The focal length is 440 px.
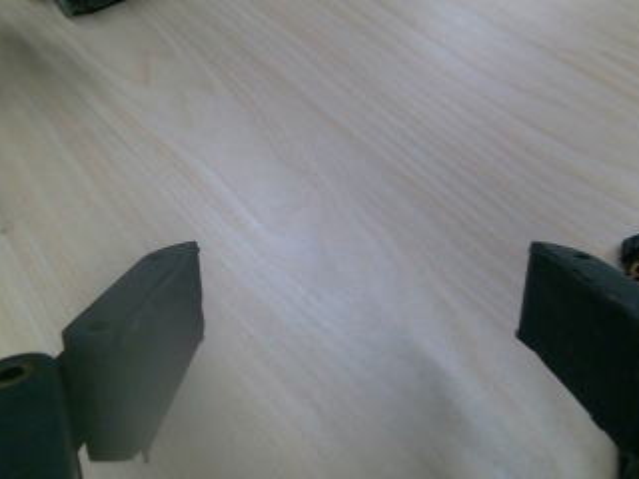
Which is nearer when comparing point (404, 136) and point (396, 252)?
point (396, 252)

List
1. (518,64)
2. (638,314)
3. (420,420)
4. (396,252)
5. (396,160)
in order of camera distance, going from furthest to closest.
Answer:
(518,64)
(396,160)
(396,252)
(420,420)
(638,314)

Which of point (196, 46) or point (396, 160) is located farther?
point (196, 46)

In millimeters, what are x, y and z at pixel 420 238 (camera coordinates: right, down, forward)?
(40, 0, 171)

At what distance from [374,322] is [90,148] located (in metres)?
0.151

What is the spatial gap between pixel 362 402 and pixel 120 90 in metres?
0.189

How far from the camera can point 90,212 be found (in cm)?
18.3

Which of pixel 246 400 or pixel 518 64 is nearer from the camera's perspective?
pixel 246 400

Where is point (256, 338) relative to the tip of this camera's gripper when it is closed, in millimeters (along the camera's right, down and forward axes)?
(-32, 29, 41)

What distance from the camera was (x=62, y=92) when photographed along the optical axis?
0.220 meters

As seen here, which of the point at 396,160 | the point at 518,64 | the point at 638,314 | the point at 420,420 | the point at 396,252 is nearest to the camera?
the point at 638,314

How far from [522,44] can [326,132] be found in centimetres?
11.8

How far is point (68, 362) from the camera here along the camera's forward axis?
6.2cm

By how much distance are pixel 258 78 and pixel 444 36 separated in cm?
10.2

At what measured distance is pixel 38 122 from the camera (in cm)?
21.1

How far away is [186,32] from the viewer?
24.0cm

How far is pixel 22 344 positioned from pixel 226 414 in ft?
0.262

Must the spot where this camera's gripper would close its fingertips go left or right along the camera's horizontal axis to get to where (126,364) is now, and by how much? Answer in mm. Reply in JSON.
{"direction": "left", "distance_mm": 39}

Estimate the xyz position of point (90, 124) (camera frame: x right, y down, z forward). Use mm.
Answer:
(-110, -55, 208)

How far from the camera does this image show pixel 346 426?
13.8cm

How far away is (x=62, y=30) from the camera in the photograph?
0.246 m

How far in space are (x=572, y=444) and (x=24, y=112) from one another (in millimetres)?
270

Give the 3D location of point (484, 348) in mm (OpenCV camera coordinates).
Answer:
(57, 37, 148)

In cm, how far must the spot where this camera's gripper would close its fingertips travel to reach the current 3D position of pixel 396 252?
5.9

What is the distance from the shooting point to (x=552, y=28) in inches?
9.04

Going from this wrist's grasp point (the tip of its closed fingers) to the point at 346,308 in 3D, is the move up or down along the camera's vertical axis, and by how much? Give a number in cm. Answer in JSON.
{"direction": "down", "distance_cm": 1.9}

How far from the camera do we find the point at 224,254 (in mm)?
171
